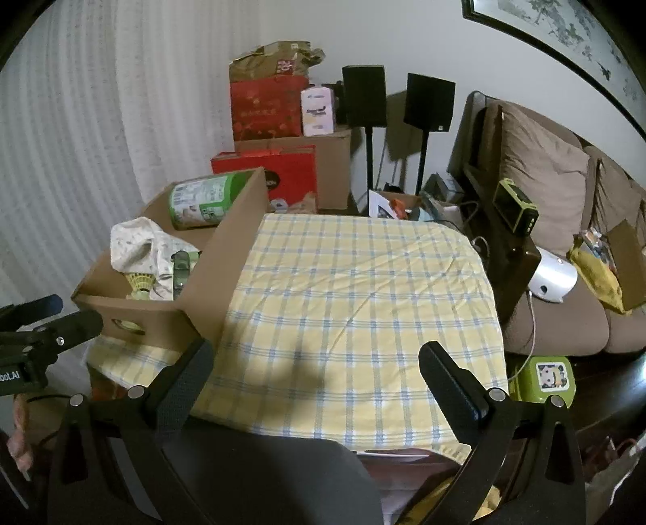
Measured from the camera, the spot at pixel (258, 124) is 679 mm away.
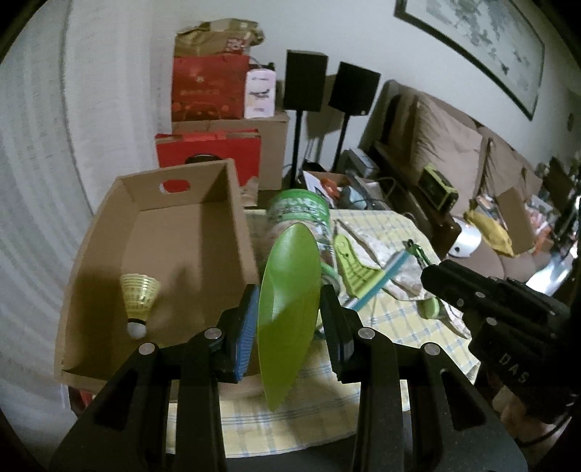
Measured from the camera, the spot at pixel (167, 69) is 425 mm away.
